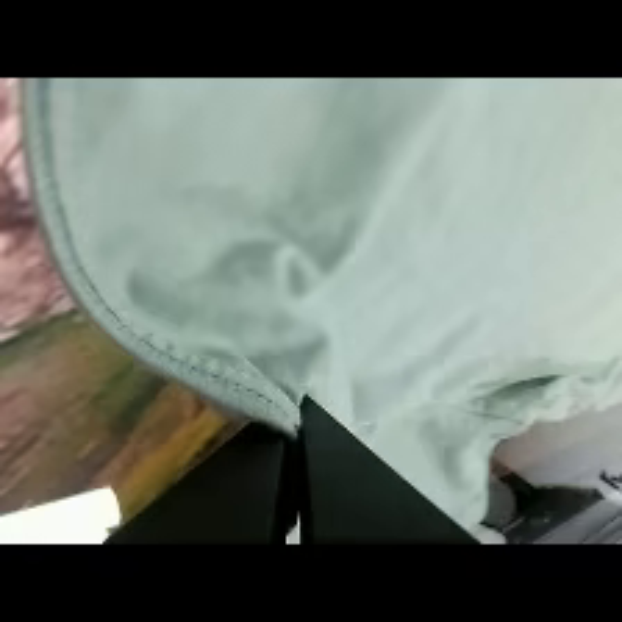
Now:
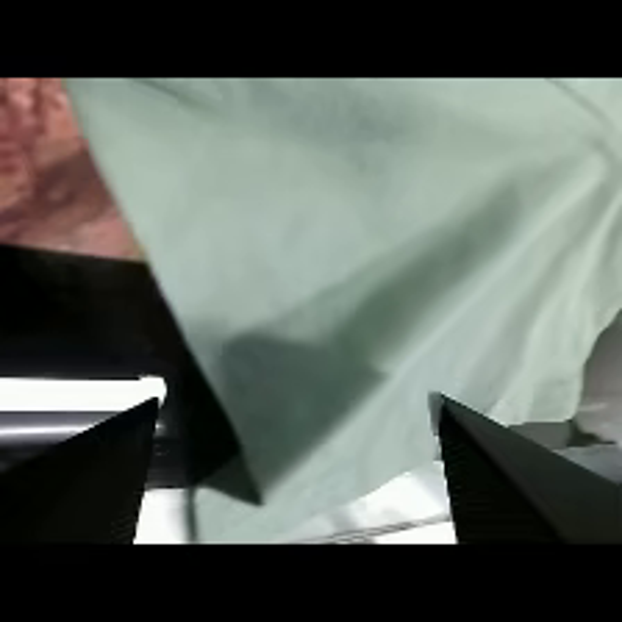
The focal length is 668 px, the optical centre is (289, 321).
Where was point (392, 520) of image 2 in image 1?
out of view
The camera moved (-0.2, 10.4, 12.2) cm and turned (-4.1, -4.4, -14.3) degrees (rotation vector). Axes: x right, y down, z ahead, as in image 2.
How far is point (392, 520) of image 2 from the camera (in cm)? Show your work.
In image 1: out of view, so can't triangulate
Estimated depth: about 29.6 cm
